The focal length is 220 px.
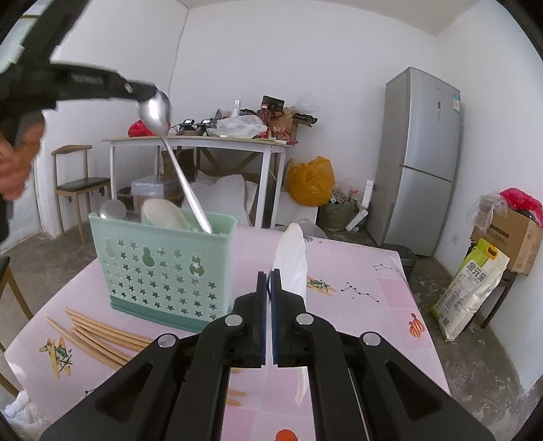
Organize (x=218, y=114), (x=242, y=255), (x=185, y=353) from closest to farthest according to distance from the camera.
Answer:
(x=185, y=353), (x=242, y=255), (x=218, y=114)

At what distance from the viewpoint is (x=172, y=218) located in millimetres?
225

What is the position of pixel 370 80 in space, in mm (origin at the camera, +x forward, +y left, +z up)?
(1753, -1054, 1491)

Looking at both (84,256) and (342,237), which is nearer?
(84,256)

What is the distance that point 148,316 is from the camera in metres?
0.237

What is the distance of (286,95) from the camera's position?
1.966 m

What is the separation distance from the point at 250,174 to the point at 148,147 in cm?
124.5

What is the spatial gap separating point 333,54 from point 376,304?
95.93 inches

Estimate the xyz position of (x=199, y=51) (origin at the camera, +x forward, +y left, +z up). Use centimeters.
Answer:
(194.9, 87.0, 210.5)

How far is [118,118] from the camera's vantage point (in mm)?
1571

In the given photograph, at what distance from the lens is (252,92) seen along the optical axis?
6.602 ft

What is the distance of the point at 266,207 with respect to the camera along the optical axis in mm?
1846

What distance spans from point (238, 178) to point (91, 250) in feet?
4.045

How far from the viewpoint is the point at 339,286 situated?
371 mm

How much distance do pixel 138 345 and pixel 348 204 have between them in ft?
6.400

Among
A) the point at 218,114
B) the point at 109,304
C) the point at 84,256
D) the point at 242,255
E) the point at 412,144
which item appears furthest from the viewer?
the point at 218,114

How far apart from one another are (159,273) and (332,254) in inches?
15.37

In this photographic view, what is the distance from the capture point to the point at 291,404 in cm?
15.8

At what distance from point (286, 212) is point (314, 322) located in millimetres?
1766

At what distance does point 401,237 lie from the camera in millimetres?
1624

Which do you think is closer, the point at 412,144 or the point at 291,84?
the point at 412,144

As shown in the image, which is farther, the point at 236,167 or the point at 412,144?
the point at 236,167

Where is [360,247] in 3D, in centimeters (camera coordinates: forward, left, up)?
(55.2, -24.3, -7.1)
